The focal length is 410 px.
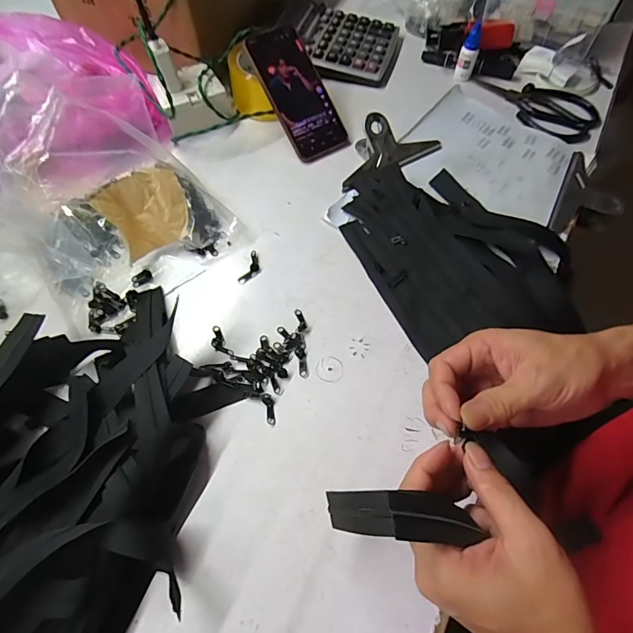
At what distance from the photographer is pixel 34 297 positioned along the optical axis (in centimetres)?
43.9

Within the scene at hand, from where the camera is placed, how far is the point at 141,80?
526 millimetres

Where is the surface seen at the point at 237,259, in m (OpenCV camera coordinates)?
(-0.088, -0.063, 0.453)

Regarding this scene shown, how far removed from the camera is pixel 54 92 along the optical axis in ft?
1.36

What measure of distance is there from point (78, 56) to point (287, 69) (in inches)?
11.72

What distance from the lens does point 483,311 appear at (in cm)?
40.2

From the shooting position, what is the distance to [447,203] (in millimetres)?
483

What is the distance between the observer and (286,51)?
521mm

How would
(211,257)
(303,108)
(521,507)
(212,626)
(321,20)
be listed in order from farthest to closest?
(321,20)
(303,108)
(211,257)
(212,626)
(521,507)

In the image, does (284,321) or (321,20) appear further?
(321,20)

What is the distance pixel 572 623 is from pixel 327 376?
0.780 feet

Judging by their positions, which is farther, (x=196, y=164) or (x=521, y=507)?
(x=196, y=164)

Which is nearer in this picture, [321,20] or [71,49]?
[71,49]

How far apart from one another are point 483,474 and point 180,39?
637 mm

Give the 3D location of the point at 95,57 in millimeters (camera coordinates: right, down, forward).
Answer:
(-294, -345, 547)

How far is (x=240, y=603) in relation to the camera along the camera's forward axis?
0.963 ft

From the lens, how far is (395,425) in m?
0.36

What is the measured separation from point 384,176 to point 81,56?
44.8 cm

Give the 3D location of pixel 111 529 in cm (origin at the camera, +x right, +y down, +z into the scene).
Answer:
(-13.9, 14.4, 27.1)

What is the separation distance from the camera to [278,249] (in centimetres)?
46.1

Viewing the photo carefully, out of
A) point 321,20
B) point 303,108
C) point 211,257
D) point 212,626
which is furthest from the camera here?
point 321,20

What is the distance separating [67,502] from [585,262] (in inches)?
82.40

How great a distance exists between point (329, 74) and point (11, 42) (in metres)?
0.46
